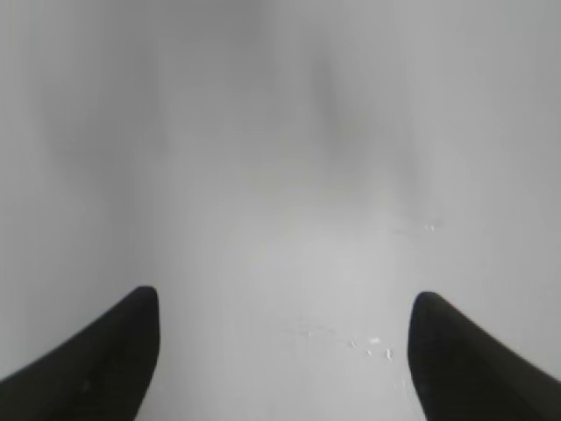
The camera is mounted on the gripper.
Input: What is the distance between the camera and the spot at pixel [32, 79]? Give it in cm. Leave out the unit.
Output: 20.3
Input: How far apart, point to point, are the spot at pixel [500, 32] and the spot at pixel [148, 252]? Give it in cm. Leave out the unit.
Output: 19.2
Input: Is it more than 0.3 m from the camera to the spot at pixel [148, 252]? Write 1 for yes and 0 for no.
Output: 0
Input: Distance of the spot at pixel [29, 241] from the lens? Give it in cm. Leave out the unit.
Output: 21.5
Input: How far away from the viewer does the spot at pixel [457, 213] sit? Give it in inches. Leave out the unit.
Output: 8.1
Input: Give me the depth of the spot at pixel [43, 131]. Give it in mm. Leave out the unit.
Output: 206
